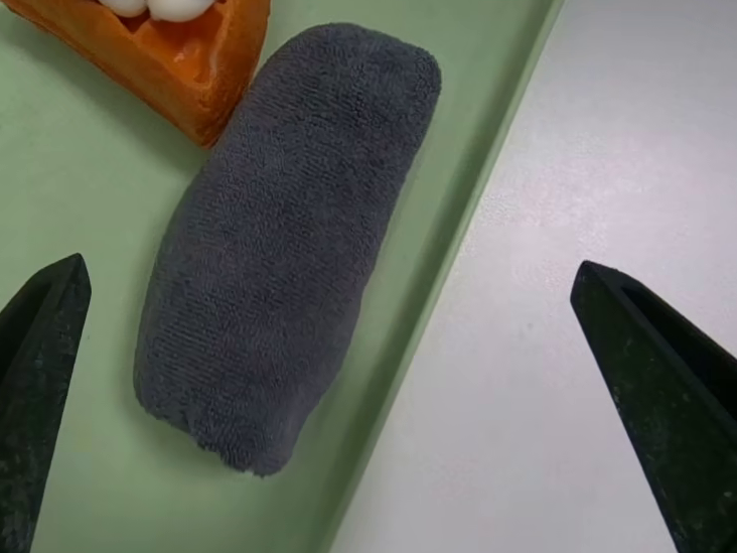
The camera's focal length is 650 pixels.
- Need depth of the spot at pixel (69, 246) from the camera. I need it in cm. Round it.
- 20 centimetres
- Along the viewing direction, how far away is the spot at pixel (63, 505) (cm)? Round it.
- 19 centimetres
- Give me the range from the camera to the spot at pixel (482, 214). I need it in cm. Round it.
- 22 centimetres
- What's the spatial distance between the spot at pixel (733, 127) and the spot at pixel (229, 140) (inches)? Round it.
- 7 inches
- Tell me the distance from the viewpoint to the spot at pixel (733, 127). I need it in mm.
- 229 millimetres
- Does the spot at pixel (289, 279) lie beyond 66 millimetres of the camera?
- yes
